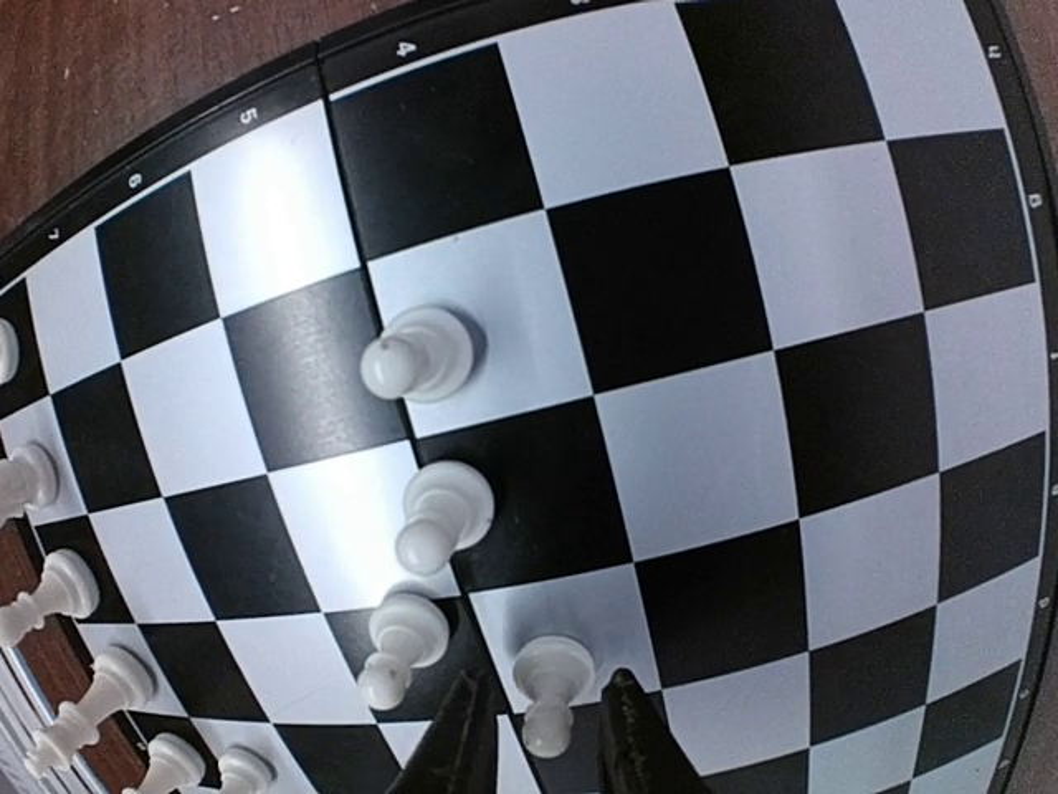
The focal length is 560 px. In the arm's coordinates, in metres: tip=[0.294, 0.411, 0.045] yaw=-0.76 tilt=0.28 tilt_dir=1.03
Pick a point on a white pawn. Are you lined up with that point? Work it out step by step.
White pawn: at (552, 665)
Going straight down, the gripper lands at: (546, 693)
Offset right in the picture: about 0.001 m
Offset up in the picture: about 0.002 m
Picture right, in the arm's axes = (cos(yaw), sin(yaw)) = (cos(-0.76), sin(-0.76)) = (0.725, -0.689)
Picture up, in the arm's axes = (-sin(yaw), cos(yaw)) = (0.689, 0.725)
Move = offset right * picture right + offset up * picture up = 0.001 * (0.725, -0.689) + 0.002 * (0.689, 0.725) = (0.002, 0.001) m
New position = tip + move = (0.294, 0.411) + (0.002, 0.001) = (0.296, 0.412) m
Distance to move = sqrt(0.002^2 + 0.001^2) = 0.002 m
Lined up (within 0.02 m)? 0.002 < 0.02, so yes
